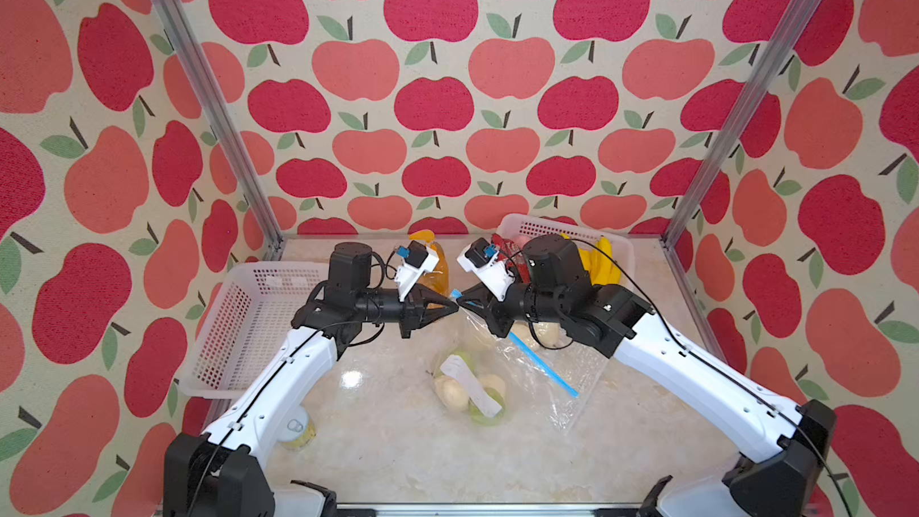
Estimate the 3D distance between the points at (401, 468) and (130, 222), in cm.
66.7
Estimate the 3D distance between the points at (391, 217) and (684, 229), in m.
0.859
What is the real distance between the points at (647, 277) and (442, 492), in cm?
77.8
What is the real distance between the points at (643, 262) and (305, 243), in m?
0.981
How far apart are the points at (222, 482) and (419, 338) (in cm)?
33.0
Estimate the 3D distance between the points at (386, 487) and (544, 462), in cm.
31.9
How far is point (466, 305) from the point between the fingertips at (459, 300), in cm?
1.9
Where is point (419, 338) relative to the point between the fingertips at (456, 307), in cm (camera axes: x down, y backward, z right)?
4.5, 5.3, -6.1
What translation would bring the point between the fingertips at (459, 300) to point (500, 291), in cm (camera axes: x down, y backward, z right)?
-1.8, 9.2, 5.7
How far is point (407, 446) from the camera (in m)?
0.857
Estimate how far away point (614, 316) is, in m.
0.504
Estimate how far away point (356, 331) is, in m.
0.618
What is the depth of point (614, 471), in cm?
82.3
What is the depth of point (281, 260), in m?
1.198
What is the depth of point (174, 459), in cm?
41.1
